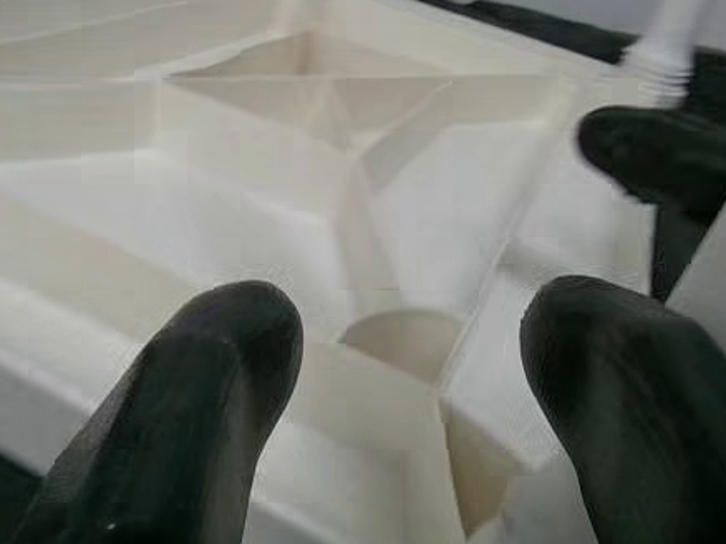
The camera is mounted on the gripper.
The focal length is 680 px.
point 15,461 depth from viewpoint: 6.2 in
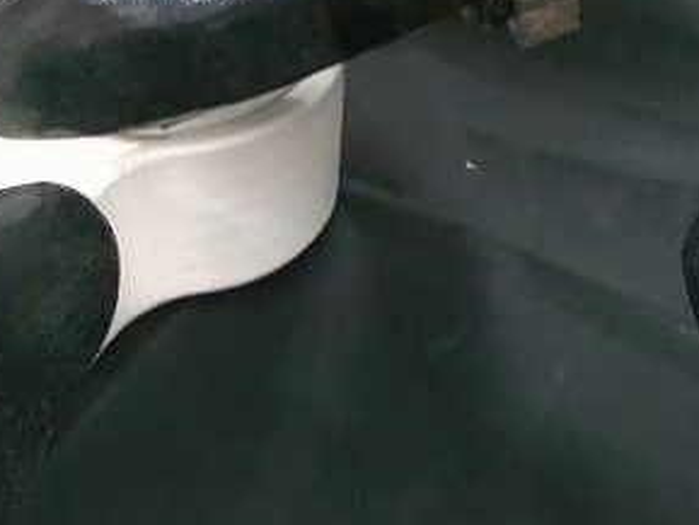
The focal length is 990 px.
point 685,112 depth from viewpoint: 8.4 in
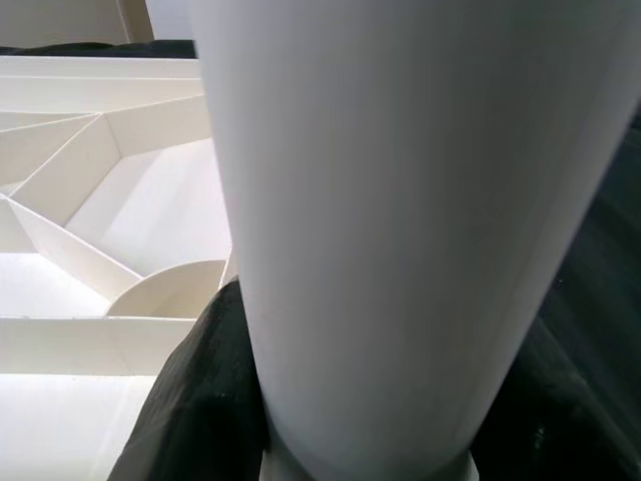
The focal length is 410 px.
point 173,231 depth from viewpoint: 10.7 in
